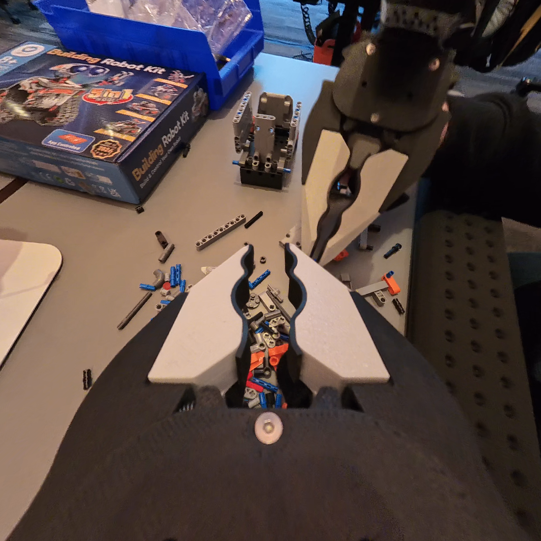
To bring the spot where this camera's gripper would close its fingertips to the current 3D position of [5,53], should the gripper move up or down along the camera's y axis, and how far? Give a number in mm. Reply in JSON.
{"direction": "up", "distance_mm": 319}

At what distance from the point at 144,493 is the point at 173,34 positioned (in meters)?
0.47

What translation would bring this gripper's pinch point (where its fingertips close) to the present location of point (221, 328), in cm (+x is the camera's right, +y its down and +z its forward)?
(-1.7, 3.5, -7.4)

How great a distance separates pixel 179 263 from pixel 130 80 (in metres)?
0.29

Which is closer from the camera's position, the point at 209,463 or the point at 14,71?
the point at 209,463

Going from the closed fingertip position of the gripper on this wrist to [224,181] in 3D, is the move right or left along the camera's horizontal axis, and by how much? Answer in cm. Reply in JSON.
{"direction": "left", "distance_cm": 6.5}

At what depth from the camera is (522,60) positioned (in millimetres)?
1279

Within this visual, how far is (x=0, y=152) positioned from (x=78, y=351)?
273 mm

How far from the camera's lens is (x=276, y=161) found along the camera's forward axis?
0.29m

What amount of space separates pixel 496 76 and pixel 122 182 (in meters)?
3.33

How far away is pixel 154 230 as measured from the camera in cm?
27.5

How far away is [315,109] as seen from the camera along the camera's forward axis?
0.17 m

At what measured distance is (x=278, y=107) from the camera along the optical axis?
30.4cm

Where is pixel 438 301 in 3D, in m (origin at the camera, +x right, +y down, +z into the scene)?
(0.163, 0.030, 0.220)

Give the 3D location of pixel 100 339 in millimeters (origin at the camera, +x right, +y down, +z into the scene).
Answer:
(-161, 65, 214)

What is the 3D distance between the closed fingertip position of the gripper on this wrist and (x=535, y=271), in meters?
0.46

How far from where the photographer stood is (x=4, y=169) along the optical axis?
0.994 ft

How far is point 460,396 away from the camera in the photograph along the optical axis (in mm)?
183

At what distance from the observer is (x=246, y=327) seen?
78mm

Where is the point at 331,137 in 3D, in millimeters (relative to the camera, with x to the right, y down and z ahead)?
(44, -97, 166)

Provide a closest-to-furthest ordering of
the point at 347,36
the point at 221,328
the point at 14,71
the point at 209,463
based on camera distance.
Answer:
1. the point at 209,463
2. the point at 221,328
3. the point at 14,71
4. the point at 347,36

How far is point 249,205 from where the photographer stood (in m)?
0.30

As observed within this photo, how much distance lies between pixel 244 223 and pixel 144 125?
0.546ft

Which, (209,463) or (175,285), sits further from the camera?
(175,285)

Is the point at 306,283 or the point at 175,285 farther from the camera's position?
the point at 175,285

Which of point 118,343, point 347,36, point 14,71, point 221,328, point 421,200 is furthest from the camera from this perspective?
point 347,36

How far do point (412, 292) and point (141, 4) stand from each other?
0.53m
